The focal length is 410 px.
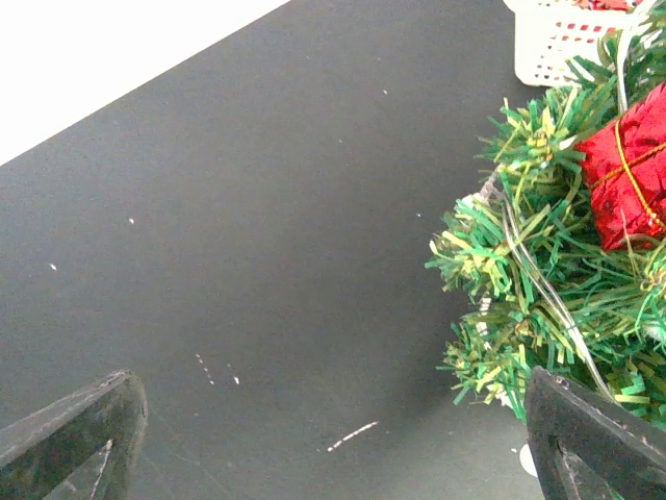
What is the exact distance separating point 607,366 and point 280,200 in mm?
324

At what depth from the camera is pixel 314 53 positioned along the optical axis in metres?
0.505

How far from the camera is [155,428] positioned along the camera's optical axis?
319mm

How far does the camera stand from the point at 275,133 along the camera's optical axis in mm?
449

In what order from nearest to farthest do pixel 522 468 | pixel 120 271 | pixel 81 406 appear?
pixel 81 406
pixel 522 468
pixel 120 271

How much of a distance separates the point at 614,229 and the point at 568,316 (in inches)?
1.04

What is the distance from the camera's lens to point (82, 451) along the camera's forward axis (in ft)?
0.240

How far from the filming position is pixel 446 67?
47.2 centimetres

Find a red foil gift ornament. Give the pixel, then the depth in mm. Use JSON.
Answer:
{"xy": [628, 167], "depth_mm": 105}

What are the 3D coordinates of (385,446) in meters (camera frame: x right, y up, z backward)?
(0.038, -0.141, -0.298)

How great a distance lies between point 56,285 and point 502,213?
0.412 meters

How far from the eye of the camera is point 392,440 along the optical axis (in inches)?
11.79

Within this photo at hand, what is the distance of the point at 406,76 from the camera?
471 millimetres

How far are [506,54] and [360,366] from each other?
39.6cm

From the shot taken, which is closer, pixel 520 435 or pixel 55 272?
pixel 520 435

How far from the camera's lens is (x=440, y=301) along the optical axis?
1.129 ft

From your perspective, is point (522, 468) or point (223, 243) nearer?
point (522, 468)

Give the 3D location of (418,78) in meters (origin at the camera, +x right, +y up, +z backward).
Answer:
(0.097, 0.200, -0.468)
